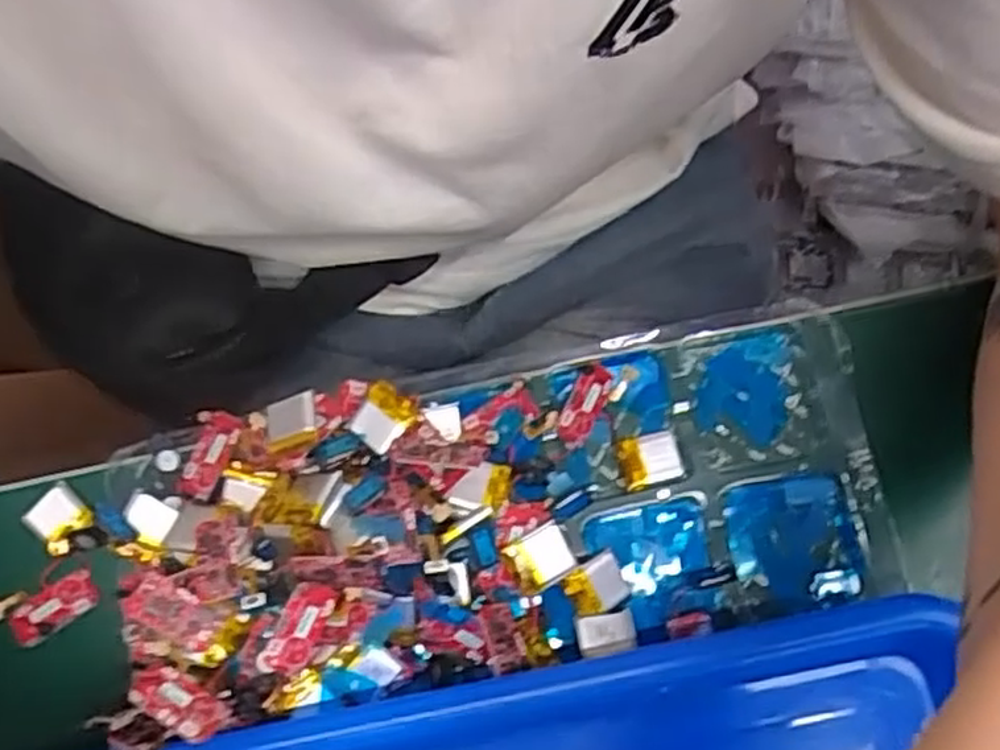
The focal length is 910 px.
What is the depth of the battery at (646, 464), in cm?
32.3
